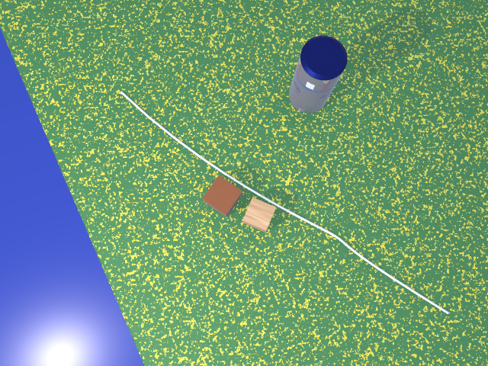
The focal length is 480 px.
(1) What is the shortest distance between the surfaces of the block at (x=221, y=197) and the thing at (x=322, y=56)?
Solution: about 5.5 inches
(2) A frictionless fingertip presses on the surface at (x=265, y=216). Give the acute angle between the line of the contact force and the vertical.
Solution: about 0 deg
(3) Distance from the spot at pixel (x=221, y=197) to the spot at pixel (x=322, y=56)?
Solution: about 8.3 inches
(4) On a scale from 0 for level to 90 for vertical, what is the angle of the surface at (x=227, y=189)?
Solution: about 0 deg
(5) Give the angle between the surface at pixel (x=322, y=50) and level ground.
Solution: about 0 deg
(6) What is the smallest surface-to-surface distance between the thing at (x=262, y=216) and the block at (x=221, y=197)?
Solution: about 0.6 inches
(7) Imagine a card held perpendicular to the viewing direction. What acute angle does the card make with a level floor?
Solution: about 9 deg
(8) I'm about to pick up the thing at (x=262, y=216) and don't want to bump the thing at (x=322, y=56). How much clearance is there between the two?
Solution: about 5.4 inches
